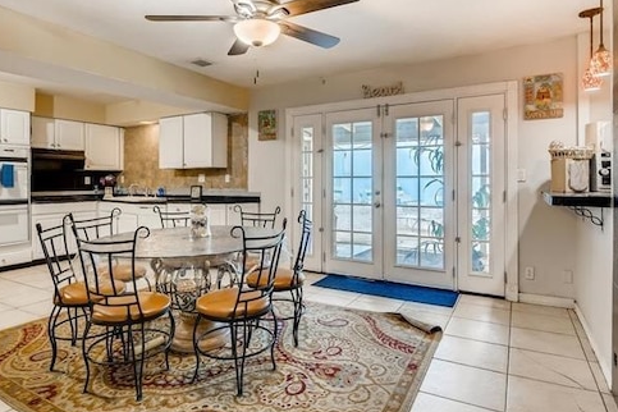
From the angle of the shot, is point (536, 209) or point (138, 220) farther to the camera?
point (138, 220)

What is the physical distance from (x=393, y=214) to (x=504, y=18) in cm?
216

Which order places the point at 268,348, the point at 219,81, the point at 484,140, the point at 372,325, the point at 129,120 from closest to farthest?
the point at 268,348
the point at 372,325
the point at 484,140
the point at 219,81
the point at 129,120

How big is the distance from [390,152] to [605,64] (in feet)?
6.98

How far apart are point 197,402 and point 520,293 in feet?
10.4

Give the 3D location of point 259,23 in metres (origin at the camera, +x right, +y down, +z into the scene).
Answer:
(-0.30, -1.10, 2.23)

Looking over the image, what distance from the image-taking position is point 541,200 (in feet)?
12.1

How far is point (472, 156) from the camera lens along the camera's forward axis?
3931mm

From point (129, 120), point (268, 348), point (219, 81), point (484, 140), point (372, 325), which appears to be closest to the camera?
point (268, 348)

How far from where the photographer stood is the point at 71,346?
9.10 feet

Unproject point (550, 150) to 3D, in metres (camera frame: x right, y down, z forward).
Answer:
(1.95, -0.46, 3.13)

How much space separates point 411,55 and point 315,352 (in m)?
3.00

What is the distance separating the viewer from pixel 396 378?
7.80ft

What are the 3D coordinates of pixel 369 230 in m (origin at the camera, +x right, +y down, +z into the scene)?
(0.70, 0.28, 4.55)

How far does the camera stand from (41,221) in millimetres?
5391

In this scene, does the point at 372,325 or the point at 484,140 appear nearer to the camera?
the point at 372,325

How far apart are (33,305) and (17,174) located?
231 cm

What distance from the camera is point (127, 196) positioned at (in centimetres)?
649

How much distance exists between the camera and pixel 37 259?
539 centimetres

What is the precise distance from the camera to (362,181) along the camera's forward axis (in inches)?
178

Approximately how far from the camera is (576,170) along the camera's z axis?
2974mm

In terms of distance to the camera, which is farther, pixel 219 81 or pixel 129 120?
pixel 129 120

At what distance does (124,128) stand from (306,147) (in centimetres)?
385
